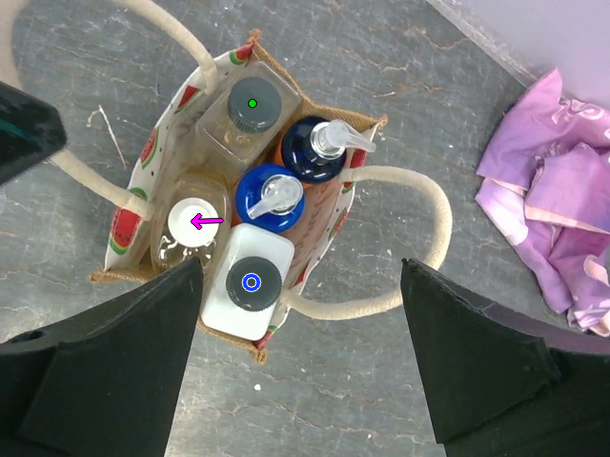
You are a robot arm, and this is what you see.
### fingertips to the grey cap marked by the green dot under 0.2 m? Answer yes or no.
Yes.

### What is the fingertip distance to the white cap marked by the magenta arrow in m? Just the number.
0.098

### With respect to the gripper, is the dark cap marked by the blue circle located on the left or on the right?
left

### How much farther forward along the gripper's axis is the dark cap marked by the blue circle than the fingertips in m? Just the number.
0.042

